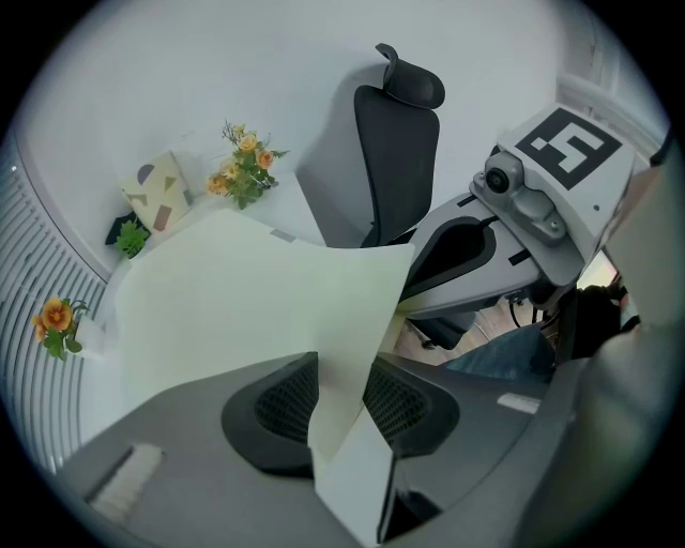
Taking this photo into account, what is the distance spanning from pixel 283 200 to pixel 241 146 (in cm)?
16.1

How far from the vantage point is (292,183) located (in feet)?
1.423

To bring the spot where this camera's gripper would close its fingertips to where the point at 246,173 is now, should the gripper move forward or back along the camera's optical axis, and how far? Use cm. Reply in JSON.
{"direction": "forward", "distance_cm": 20.6}

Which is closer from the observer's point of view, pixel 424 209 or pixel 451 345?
pixel 451 345

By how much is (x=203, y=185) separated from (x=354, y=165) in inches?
22.01

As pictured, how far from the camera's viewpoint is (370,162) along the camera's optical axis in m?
0.384

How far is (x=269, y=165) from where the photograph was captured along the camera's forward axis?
0.992 ft

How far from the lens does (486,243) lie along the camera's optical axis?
8.9 centimetres

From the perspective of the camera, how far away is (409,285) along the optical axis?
0.115 meters

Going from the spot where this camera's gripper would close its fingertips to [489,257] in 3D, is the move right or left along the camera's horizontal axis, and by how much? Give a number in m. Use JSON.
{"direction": "right", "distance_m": 0.086}

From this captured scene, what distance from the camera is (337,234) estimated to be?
0.816 m

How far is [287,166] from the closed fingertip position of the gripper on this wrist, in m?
0.604

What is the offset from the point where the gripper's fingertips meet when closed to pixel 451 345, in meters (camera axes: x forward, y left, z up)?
(0.366, -0.372, -0.203)

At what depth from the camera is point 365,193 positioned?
696mm

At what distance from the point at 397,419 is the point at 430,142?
2.568 ft

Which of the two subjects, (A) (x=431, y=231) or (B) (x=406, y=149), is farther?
(B) (x=406, y=149)

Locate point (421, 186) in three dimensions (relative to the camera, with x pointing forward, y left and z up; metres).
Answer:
(0.580, -0.321, 0.354)

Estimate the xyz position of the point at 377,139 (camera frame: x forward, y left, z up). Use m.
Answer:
(0.353, -0.091, 0.355)

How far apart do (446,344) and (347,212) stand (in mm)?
688

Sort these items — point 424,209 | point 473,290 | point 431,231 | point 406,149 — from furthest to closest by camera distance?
point 424,209 → point 406,149 → point 431,231 → point 473,290

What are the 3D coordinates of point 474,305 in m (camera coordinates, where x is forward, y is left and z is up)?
(0.079, -0.078, -0.020)

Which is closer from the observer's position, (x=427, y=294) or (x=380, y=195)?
(x=427, y=294)

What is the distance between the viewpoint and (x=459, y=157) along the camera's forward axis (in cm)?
64.9

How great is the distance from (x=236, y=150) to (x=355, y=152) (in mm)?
438

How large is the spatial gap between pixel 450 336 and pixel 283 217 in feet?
2.029

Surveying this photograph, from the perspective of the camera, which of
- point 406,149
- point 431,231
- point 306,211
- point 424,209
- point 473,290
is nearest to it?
point 473,290

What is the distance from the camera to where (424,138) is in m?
0.452
